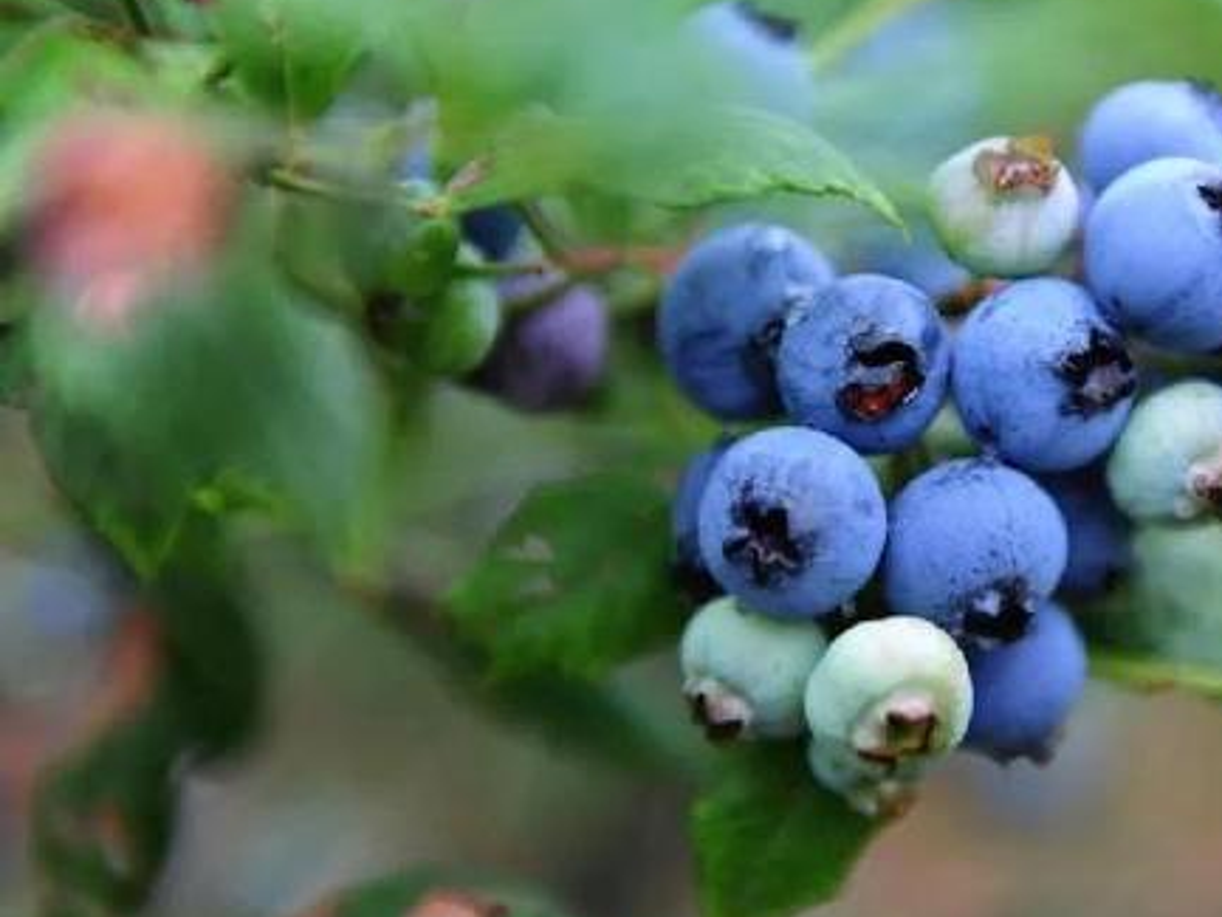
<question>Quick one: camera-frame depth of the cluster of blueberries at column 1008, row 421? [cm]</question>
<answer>31.2 cm</answer>
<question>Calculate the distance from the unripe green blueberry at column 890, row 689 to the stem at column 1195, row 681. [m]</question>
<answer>0.044 m</answer>
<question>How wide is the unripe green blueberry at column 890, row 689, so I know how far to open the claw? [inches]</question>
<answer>0.5 in</answer>
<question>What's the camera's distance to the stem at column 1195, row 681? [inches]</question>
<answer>13.4 in</answer>
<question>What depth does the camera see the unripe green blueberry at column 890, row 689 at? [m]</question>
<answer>0.304 m</answer>
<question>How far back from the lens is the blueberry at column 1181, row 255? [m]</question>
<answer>0.313 m</answer>
